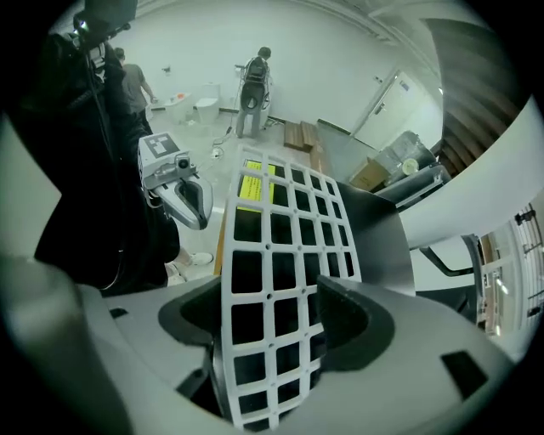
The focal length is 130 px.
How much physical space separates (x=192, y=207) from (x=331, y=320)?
0.213 metres

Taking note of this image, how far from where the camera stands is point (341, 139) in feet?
8.090

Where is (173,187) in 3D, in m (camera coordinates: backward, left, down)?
(-0.182, 0.161, -0.048)

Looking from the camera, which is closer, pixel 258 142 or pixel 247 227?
pixel 247 227

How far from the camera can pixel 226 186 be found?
67.26 inches

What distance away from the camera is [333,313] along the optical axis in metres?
0.062

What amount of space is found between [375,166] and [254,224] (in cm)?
197.9

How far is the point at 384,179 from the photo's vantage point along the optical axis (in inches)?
54.89

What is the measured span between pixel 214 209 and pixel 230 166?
78.3cm

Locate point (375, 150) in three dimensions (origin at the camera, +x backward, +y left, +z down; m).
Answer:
(-2.714, -2.858, -1.791)

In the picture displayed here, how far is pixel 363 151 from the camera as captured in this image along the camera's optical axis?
2.499 m

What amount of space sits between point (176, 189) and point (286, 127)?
301.8 centimetres

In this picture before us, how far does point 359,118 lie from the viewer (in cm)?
219.7

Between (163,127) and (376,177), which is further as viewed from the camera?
(163,127)

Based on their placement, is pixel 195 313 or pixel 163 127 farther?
pixel 163 127

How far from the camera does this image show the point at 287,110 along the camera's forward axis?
2.411 metres

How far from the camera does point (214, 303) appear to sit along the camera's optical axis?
0.066 meters

